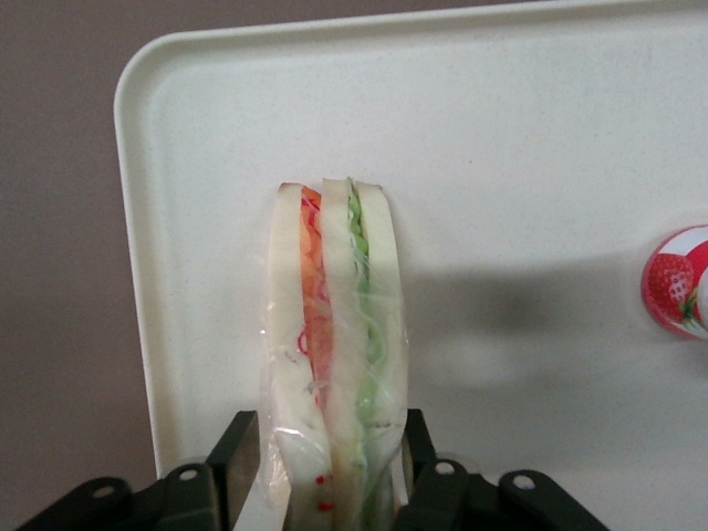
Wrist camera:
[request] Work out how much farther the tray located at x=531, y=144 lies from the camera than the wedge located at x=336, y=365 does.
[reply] ~5.2cm
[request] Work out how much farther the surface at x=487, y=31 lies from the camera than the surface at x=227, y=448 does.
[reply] ~5.4cm
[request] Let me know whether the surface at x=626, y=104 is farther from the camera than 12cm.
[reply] yes
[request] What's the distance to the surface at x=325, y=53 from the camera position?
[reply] ~18.7cm
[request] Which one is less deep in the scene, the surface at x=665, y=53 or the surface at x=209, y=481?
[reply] the surface at x=209, y=481
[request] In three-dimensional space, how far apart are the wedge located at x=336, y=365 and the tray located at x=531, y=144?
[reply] ~12.9cm
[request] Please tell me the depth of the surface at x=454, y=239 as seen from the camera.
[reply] ~19.4cm
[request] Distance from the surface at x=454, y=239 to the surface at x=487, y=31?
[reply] ~8.9cm
